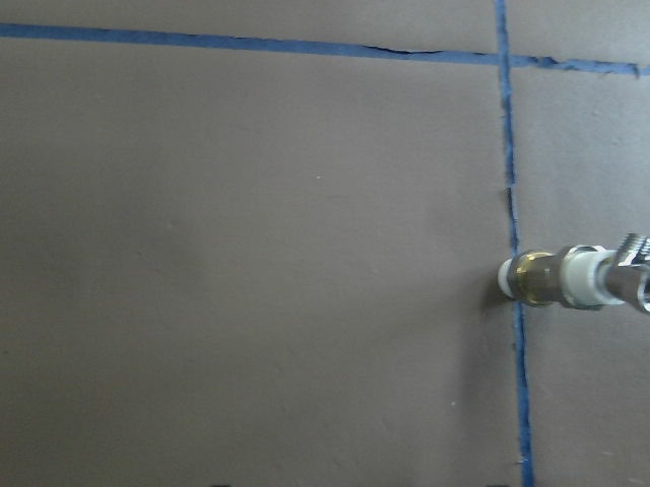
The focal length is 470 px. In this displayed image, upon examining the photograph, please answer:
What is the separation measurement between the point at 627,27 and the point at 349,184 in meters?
0.26

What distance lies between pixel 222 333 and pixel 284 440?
0.09m

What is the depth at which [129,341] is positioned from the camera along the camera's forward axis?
1.062 ft

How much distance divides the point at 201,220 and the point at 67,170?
99 millimetres

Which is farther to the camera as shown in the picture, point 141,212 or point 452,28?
point 452,28

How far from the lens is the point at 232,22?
347 millimetres

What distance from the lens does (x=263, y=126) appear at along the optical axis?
1.125 ft

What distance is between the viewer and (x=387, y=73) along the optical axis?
1.161 feet

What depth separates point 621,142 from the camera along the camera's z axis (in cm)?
36.4

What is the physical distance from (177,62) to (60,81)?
0.08m

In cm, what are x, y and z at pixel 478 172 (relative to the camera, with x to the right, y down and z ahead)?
(11.5, -5.5, 35.3)

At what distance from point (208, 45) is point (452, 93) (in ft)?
0.60

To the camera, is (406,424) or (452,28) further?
(452,28)

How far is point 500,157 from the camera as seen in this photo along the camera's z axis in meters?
0.35

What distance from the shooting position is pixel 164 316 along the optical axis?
326 millimetres

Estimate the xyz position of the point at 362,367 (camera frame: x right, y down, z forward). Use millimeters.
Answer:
(26, 86, 334)

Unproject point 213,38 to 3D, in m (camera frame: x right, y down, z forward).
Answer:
(-0.082, -0.152, 0.345)

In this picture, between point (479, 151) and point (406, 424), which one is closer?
point (406, 424)

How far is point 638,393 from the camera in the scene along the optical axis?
0.35m

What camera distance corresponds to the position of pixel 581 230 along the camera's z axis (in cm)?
35.6

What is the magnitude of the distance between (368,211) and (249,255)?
9.1 cm
